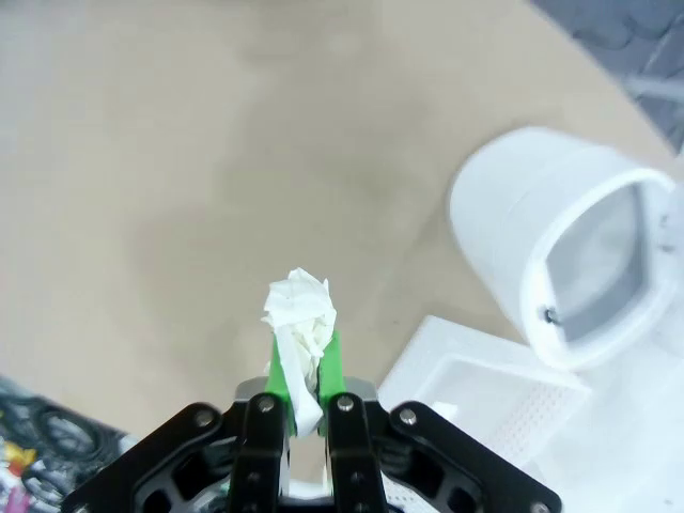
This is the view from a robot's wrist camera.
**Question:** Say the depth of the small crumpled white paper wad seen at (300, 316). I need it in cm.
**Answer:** 12.7 cm

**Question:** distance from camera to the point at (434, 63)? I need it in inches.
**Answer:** 10.0 in

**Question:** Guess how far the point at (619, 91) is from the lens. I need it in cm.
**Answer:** 26.7 cm

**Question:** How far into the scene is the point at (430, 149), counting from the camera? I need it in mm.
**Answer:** 286 mm

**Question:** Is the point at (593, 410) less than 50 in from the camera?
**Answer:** yes

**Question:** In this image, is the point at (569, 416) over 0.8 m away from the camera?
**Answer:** no

